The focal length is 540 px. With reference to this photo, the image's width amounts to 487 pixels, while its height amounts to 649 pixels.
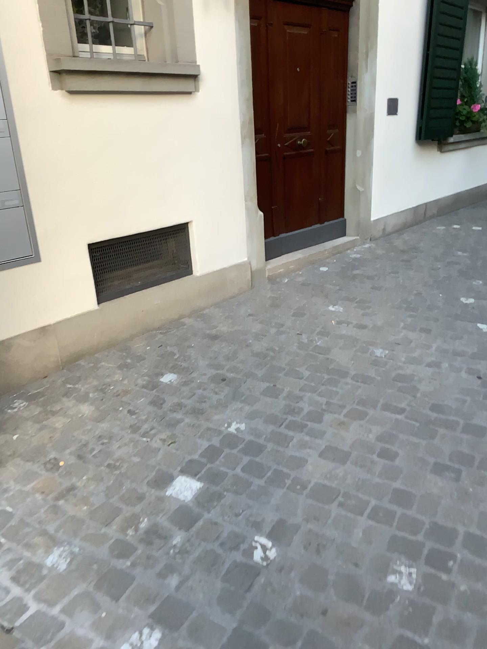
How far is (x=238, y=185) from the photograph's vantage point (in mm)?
3777

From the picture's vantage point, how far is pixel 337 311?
11.6 feet

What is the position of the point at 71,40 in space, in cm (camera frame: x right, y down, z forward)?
(-85, -137, 266)

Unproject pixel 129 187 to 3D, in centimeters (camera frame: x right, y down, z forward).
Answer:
(-64, -74, 304)

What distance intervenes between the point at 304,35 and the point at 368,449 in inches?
135

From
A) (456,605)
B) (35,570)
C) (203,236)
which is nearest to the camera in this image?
(456,605)

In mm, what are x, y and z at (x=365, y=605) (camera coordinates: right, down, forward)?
(339, 796, 1479)

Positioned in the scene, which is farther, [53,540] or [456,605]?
[53,540]

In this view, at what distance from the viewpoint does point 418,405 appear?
243 cm

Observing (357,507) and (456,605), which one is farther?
(357,507)

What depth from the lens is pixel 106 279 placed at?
3105 millimetres

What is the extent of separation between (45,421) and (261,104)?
9.23 feet

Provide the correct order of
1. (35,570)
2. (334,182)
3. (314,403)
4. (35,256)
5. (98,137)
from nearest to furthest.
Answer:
(35,570) < (314,403) < (35,256) < (98,137) < (334,182)

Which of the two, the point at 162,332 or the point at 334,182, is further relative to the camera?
the point at 334,182

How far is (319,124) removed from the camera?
14.9ft

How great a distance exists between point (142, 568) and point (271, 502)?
49 centimetres

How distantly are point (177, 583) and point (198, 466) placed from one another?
21.1 inches

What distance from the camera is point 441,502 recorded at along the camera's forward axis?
1.85 meters

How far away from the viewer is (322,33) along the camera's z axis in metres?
4.36

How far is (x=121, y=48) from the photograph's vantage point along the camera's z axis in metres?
3.29

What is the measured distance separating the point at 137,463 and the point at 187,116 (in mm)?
2158

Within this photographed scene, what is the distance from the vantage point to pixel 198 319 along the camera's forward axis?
3.49 m

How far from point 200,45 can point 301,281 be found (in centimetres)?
180
